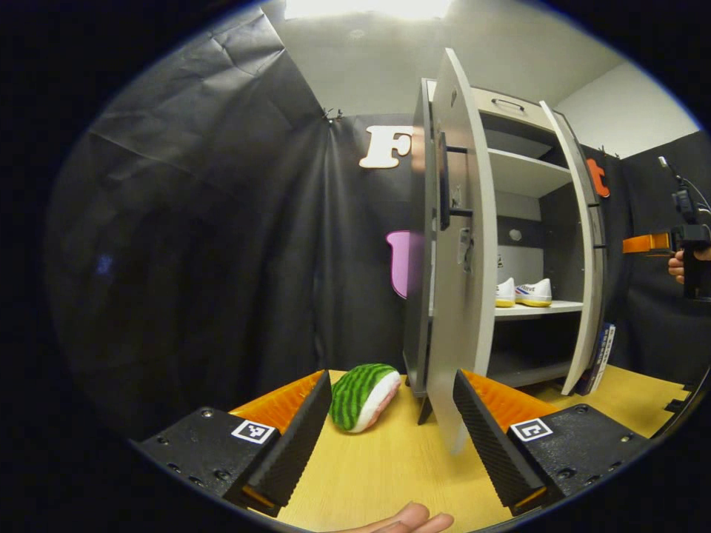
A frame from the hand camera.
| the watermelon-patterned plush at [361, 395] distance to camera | 0.440 metres |
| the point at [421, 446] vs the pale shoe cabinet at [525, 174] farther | The pale shoe cabinet at [525, 174] |
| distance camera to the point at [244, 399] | 0.520 metres |
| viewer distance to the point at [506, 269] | 0.669 metres |
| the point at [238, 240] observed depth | 0.551 metres |
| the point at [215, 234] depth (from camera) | 0.460 metres |
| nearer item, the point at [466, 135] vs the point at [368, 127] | The point at [466, 135] |
